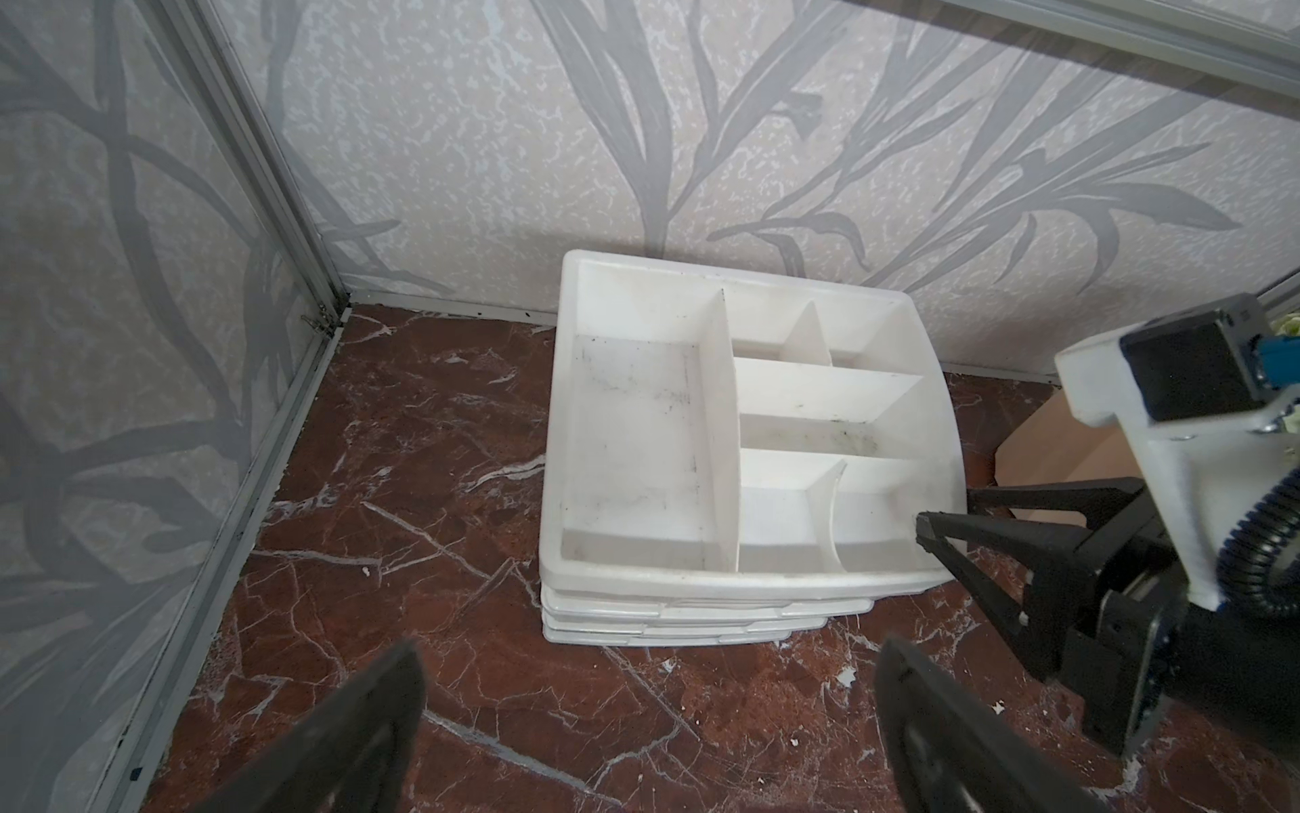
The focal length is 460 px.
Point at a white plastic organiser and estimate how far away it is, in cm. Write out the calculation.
Pixel: (674, 503)
Opposite edges: (548, 444), (963, 477)
Apparent size = sqrt((963 - 548)^2 + (477 - 444)^2) = 416 px
Real size ≈ 23.4 cm
Distance = focal length * real size / apparent size = 460 * 23.4 / 416 = 25.9 cm
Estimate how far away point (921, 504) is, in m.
0.272
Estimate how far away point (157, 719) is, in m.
0.359
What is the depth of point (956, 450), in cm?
26.3
